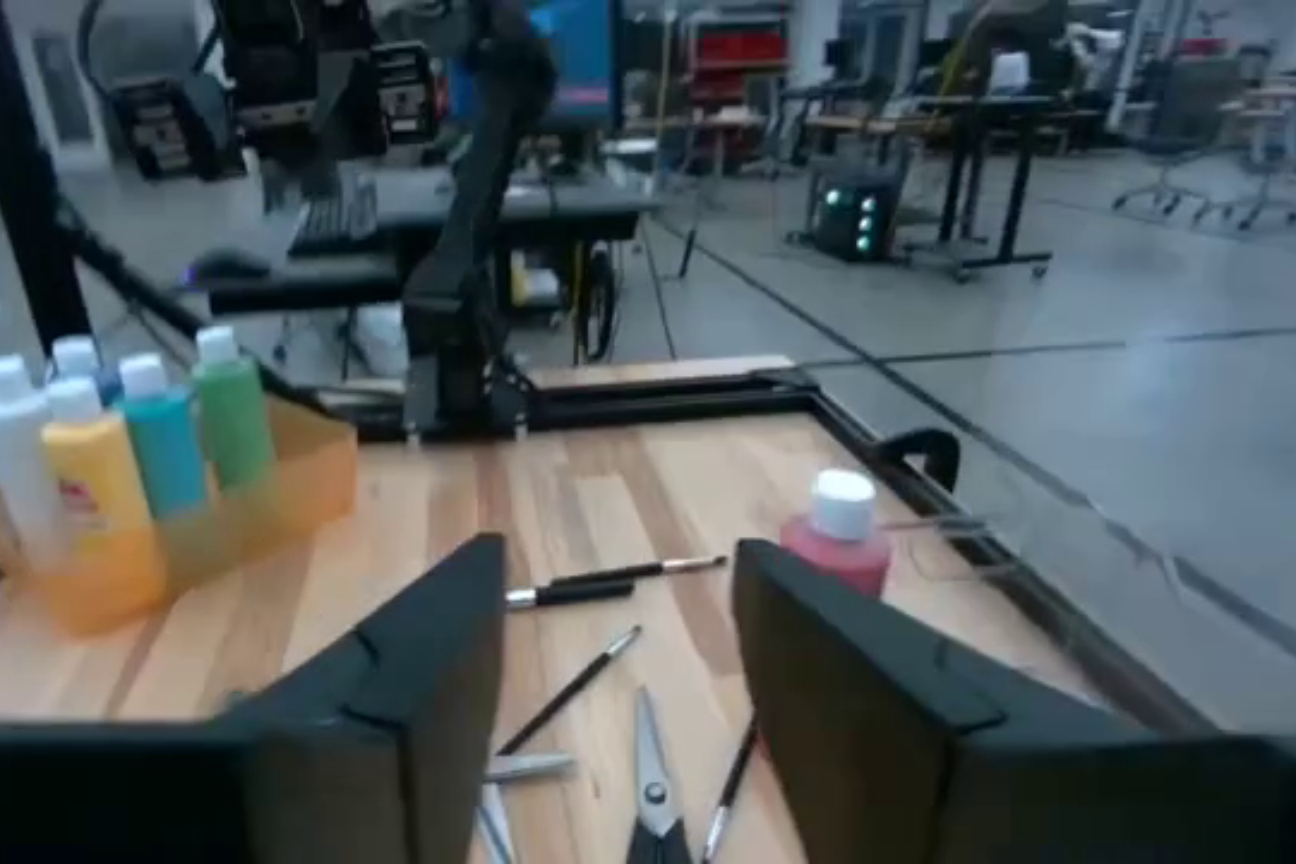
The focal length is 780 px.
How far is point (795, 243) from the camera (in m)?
5.26
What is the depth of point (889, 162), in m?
4.75
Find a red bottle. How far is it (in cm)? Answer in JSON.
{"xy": [829, 536], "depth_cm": 35.5}
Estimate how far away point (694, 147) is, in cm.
530.5
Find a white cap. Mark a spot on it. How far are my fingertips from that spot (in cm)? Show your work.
Where the fingertips would meet: pixel (625, 570), depth: about 10.9 cm
White cap: pixel (841, 490), depth: about 35.1 cm
Ahead = object depth - fingertip depth = 35.1 - 10.9 = 24.2 cm
Right of the fingertips: about 12.1 cm
Down from the fingertips: about 0.6 cm
Total distance = sqrt(ahead^2 + right^2 + down^2) = sqrt(24.2^2 + 12.1^2 + 0.6^2) = 27.1 cm
